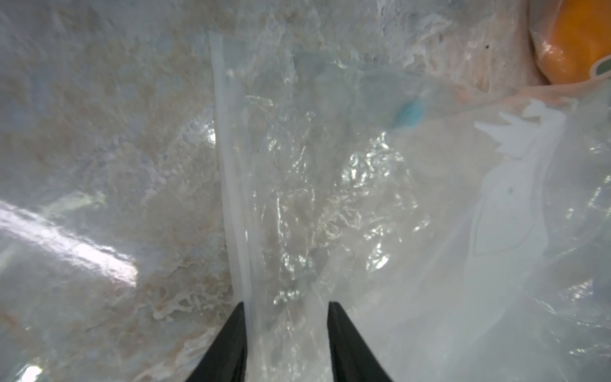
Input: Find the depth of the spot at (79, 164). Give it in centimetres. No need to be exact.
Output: About 8cm.
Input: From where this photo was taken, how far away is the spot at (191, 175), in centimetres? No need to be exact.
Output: About 9cm.
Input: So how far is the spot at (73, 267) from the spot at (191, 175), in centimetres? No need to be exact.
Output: About 5cm.
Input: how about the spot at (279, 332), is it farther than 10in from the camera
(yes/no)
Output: No.
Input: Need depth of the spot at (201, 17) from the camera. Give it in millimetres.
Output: About 88mm.
